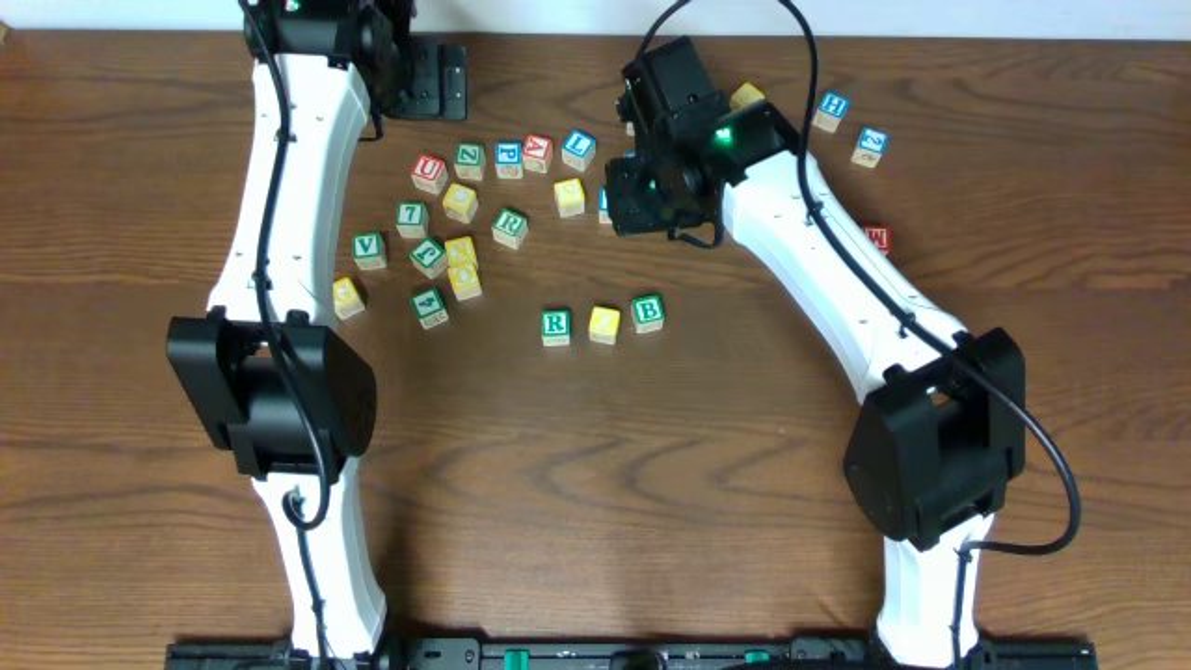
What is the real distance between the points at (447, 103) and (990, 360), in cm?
49.9
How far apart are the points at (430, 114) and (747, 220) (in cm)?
31.5
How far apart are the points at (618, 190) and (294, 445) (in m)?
0.36
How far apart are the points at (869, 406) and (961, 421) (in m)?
0.09
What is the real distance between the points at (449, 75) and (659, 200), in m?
0.22
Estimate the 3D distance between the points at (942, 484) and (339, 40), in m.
0.46
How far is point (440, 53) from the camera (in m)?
0.73
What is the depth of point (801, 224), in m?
0.54
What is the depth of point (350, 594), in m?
0.64
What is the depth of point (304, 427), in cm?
52.5
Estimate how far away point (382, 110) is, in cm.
73.5
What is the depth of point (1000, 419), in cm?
49.4
